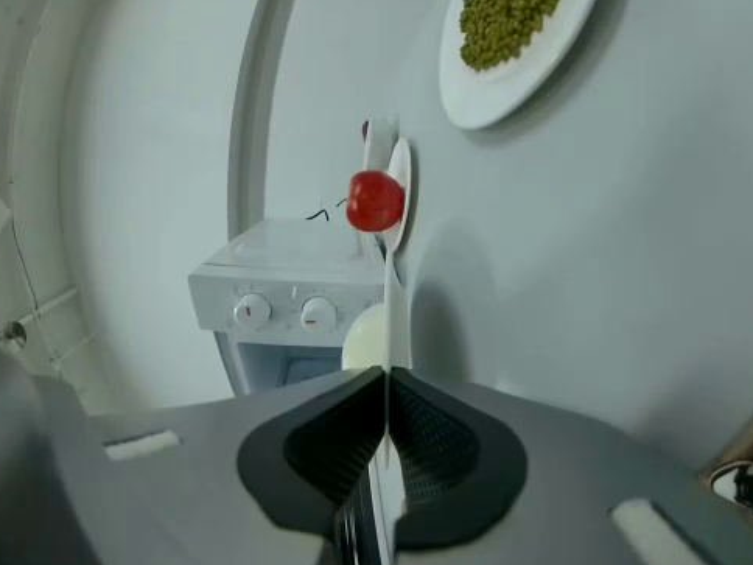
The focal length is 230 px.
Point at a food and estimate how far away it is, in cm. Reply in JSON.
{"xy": [374, 209], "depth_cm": 27.8}
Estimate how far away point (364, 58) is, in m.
1.087
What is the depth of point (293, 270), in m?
0.271
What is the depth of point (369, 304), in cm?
27.4
